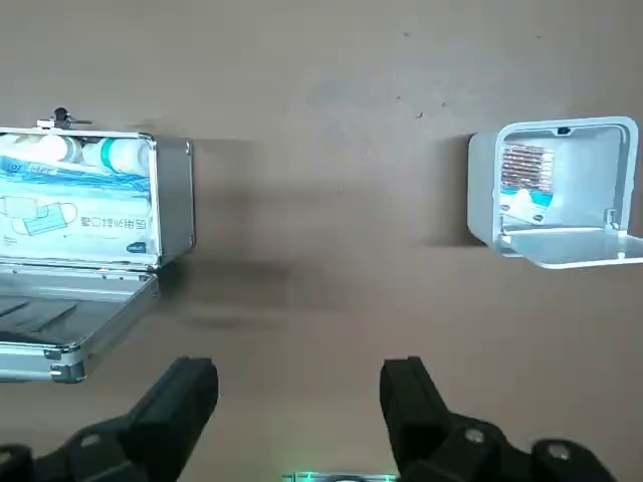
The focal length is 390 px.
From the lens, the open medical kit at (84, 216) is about 46 centimetres away.
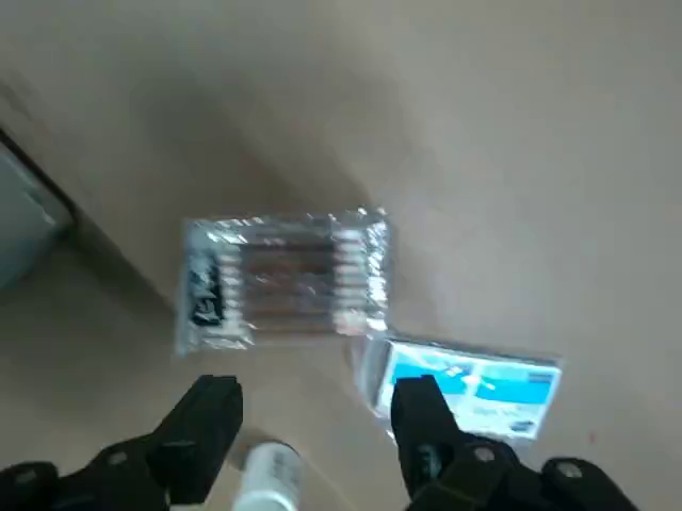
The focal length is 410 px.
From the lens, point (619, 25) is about 19 centimetres away.
